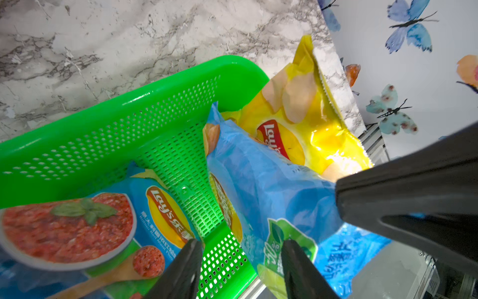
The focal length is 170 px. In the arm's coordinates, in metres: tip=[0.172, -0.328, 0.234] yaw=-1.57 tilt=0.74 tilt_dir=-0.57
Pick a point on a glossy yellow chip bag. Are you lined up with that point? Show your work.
Glossy yellow chip bag: pixel (297, 111)
Spot straight below the gripper: (185, 200)
Error right in the image ≈ 0.060 m
Error up in the image ≈ 0.090 m
Image right, in the arm's axes = (cos(yaw), sin(yaw)) = (cos(-1.57), sin(-1.57)) = (0.001, -1.000)
Image up, in the arm's axes = (-sin(yaw), cos(yaw)) = (1.000, 0.001)
Move = error right × image right + error up × image up = 0.060 × (0.001, -1.000) + 0.090 × (1.000, 0.001) = (0.090, -0.060) m
New position = tip + move = (0.172, -0.328) + (0.090, -0.060) = (0.262, -0.388) m
Distance to move = √(0.090² + (-0.060)²) = 0.108 m
Lined up (within 0.02 m)? 0.108 ≥ 0.02, so no
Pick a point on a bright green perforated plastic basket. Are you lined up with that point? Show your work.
Bright green perforated plastic basket: pixel (154, 91)
Spot straight below the gripper: (185, 200)
Error right in the image ≈ -0.053 m
Error up in the image ≈ 0.129 m
Image right, in the arm's axes = (cos(yaw), sin(yaw)) = (cos(-1.57), sin(-1.57)) = (0.001, -1.000)
Image up, in the arm's axes = (-sin(yaw), cos(yaw)) = (1.000, 0.001)
Move = error right × image right + error up × image up = -0.053 × (0.001, -1.000) + 0.129 × (1.000, 0.001) = (0.129, 0.053) m
New position = tip + move = (0.172, -0.328) + (0.129, 0.053) = (0.301, -0.275) m
Distance to move = √(0.129² + 0.053²) = 0.139 m
Lined up (within 0.02 m)? 0.139 ≥ 0.02, so no
